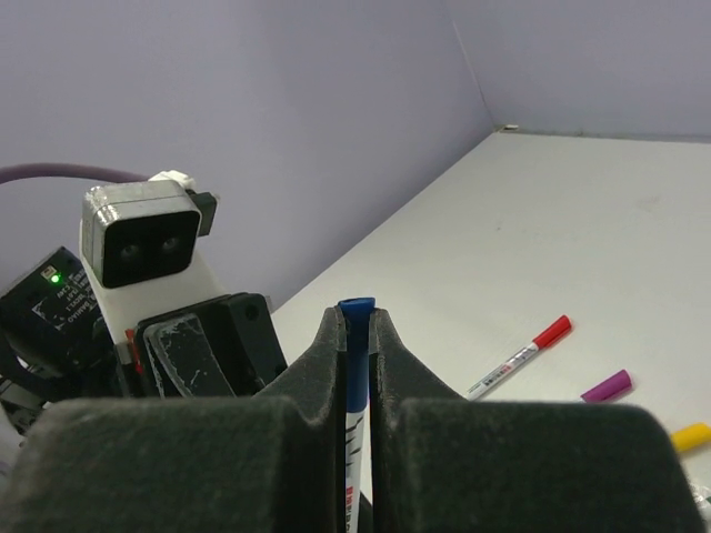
| measured distance point (557, 399) to point (311, 208) (millimetres) | 509 |
| measured depth of point (557, 399) (millimetres) | 364 |
| point (310, 67) distance from lens (millimetres) | 672 |
| farther object (point (311, 208) | point (616, 42)) | point (311, 208) |
| depth to point (460, 261) (millimetres) | 562 |
| sensor-to-point (257, 179) distance (millimetres) | 695 |
